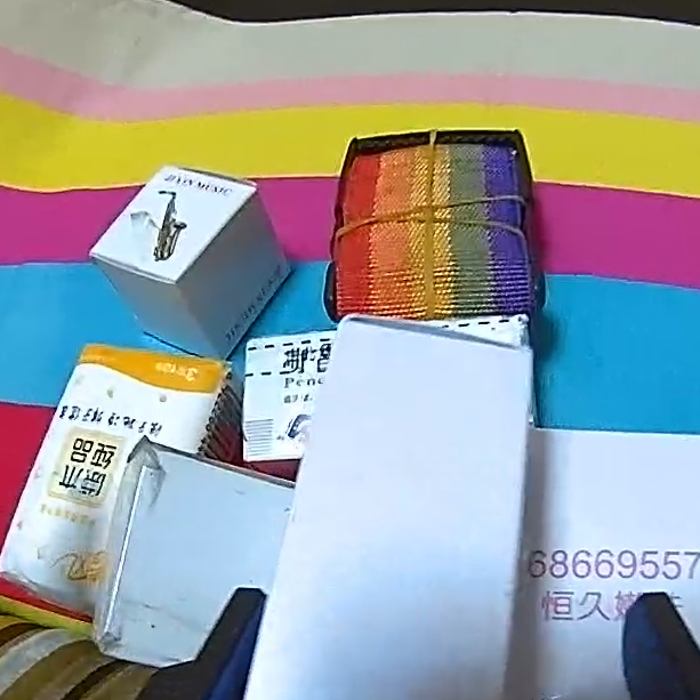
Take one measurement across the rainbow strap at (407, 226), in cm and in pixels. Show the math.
Physical size ~ 5.6 cm
Edges: (334, 226), (533, 226)
Size in the image = 533 - 334 = 199 px
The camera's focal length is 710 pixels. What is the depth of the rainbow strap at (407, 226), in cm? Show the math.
Distance = focal length * physical size / size in the image = 710 * 5.6 / 199 = 20.0 cm
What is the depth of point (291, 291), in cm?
22.7
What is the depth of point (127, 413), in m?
0.176
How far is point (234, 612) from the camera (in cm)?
10.2
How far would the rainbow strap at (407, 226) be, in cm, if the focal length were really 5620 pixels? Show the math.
Distance = focal length * physical size / size in the image = 5620 * 5.6 / 199 = 158.2 cm
